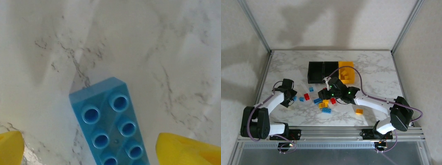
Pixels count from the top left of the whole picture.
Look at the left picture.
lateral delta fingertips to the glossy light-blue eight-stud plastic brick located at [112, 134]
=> right by 12mm
